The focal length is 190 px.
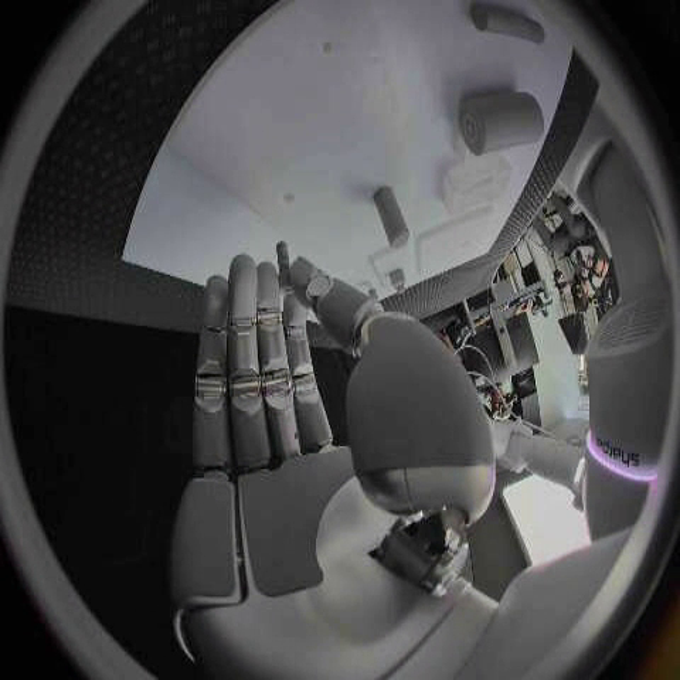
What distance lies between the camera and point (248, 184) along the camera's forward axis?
97 millimetres

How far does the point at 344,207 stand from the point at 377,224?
0.157 feet

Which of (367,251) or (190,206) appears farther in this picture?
(367,251)

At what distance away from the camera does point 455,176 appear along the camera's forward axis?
0.131 meters

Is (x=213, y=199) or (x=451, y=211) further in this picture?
(x=451, y=211)

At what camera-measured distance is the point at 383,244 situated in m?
0.209

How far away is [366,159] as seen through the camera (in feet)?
0.348

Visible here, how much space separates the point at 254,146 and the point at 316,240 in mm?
99

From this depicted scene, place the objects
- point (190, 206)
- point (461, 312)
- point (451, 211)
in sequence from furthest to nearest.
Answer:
point (461, 312) → point (451, 211) → point (190, 206)

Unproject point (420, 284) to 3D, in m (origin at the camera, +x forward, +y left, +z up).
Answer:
(0.379, -0.183, 0.093)

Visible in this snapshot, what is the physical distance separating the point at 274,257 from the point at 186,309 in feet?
0.513

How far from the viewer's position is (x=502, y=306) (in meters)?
0.947

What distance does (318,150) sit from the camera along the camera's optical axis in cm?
9.3

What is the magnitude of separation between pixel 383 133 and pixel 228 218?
12.3cm

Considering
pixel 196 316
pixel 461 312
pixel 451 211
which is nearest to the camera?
pixel 451 211

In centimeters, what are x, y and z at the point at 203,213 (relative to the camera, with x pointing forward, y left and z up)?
(11.1, 9.9, 7.5)

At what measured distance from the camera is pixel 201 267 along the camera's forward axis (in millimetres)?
159

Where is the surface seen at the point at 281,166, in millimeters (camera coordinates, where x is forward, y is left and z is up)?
(95, 32, 83)

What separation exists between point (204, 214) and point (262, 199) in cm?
4.9

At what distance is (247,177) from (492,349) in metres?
1.427

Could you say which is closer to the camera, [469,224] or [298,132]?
[298,132]

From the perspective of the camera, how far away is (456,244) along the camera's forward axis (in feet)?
0.806

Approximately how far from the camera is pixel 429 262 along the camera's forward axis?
0.935ft
